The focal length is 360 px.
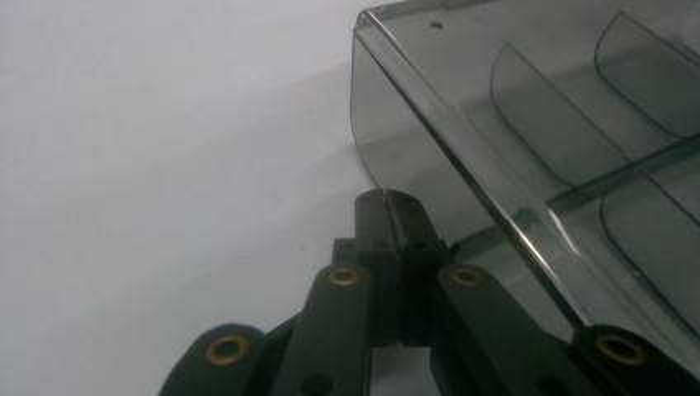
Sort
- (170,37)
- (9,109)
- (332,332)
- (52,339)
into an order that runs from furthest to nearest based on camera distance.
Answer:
(170,37)
(9,109)
(52,339)
(332,332)

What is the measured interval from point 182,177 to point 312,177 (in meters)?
0.047

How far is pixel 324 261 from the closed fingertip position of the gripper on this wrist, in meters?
0.022

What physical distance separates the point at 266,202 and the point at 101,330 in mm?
60

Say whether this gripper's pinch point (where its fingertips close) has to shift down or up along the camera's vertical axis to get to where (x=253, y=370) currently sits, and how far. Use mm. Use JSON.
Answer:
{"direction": "down", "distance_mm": 18}

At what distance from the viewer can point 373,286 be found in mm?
76

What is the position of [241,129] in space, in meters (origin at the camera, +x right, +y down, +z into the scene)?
(-0.043, -0.027, 0.141)

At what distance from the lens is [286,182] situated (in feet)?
0.424

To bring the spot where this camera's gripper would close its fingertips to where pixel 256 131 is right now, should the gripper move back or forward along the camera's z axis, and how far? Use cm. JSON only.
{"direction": "forward", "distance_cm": 2.7}

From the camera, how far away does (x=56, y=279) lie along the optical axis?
0.353ft

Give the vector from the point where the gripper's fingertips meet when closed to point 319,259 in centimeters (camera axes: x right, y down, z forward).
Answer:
(-1.9, 1.2, 0.1)

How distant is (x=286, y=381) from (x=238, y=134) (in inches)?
4.33

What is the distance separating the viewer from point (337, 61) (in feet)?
0.537

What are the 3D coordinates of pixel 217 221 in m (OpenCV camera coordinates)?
(-0.045, 0.008, 0.120)

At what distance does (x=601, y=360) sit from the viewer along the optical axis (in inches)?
2.13

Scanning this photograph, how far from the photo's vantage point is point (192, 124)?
141 mm

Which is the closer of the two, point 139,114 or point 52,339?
point 52,339

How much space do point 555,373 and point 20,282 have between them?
5.49 inches

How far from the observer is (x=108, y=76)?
0.497 ft

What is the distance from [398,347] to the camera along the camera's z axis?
0.295ft

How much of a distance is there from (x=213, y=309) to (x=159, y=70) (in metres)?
0.110

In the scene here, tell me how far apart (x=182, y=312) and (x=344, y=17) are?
0.506 ft

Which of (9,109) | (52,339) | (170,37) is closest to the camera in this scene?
(52,339)

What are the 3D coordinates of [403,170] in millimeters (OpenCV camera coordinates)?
(15, -8, 101)

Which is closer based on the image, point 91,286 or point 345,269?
point 345,269

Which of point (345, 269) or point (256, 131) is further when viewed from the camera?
point (256, 131)

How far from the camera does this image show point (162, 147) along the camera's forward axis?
134 mm
